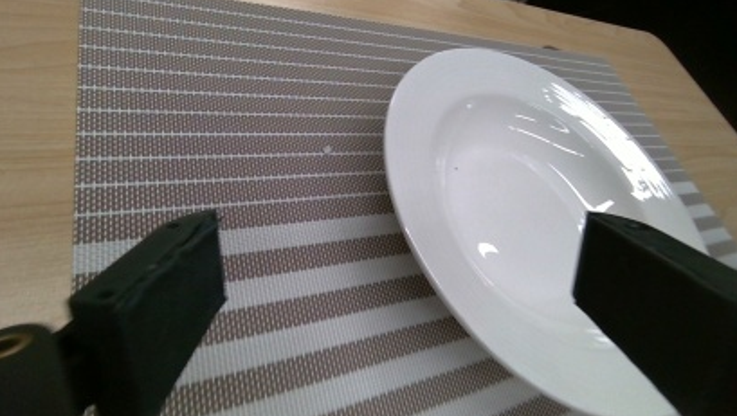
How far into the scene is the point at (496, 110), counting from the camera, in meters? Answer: From where the picture was taken, the point at (496, 110) is about 0.244 meters away.
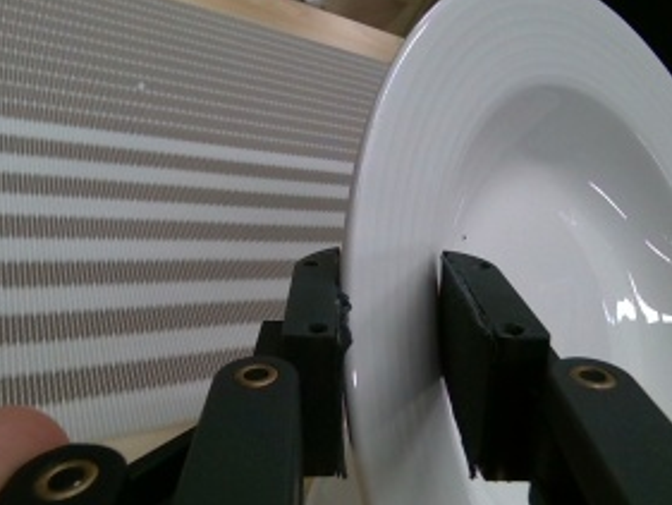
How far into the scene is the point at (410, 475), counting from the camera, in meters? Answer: From where the picture was taken, the point at (410, 475) is about 0.085 meters away.
